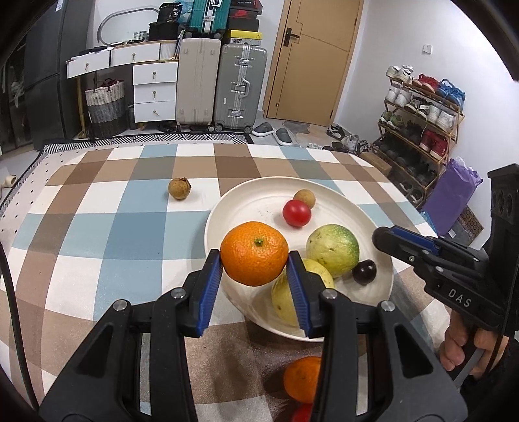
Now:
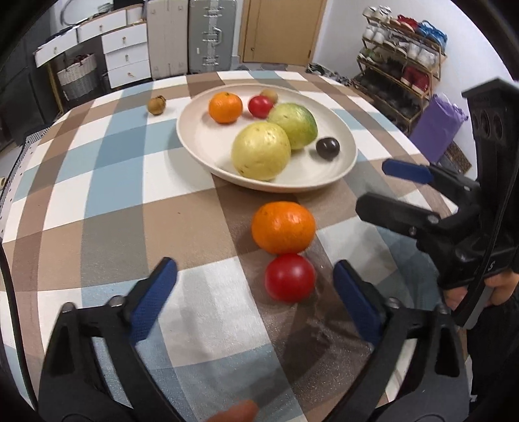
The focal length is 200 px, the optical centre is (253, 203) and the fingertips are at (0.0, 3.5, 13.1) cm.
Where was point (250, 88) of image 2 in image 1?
[285, 182]
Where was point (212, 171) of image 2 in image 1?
[244, 313]
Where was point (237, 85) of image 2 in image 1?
[271, 177]
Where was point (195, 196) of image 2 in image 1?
[222, 329]
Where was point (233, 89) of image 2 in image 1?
[270, 185]
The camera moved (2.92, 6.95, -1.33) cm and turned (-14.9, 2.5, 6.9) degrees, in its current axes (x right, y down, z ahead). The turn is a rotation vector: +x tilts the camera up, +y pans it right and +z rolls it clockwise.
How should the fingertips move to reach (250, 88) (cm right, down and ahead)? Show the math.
Same point in image 1: (285, 182)
Lens distortion: too large to triangulate
Depth: about 25.2 cm
Right of the camera: about -0.4 cm
Down from the camera: about -16.4 cm
From the fingertips = (right, down, depth) - fingertips = (-0.4, -16.4, 25.2) - (0.0, 3.5, 13.1) = (-0.4, -19.9, 12.1) cm
If I closed now, would that point be between the fingertips? no
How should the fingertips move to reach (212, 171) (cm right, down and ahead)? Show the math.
Same point in image 1: (244, 313)
Lens distortion: too large to triangulate
Depth: about 15.3 cm
Right of the camera = (x - centre x) * depth / focal length = (212 - 253) * 15.3 / 200 = -3.1 cm
Down from the camera = (y - centre y) * depth / focal length = (171 - 203) * 15.3 / 200 = -2.4 cm
From the fingertips = (right, down, depth) - fingertips = (-3.1, -2.4, 15.3) - (0.0, 3.5, 13.1) = (-3.1, -5.9, 2.2) cm
If I closed now, would that point be between the fingertips? no
